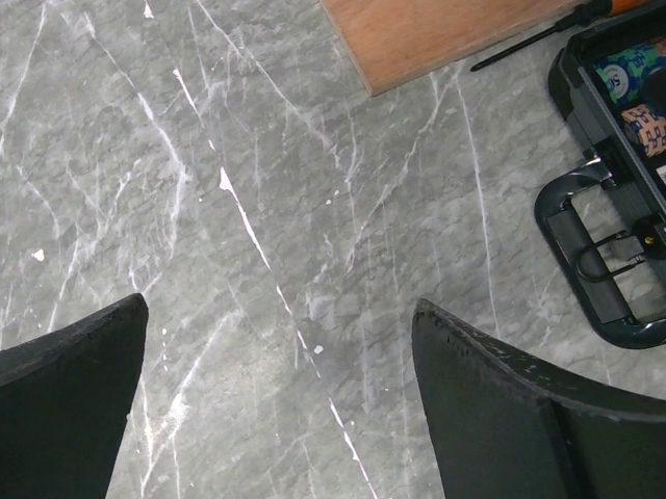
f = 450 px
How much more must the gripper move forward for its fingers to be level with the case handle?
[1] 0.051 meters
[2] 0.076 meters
2
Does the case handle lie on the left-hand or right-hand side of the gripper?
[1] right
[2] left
1
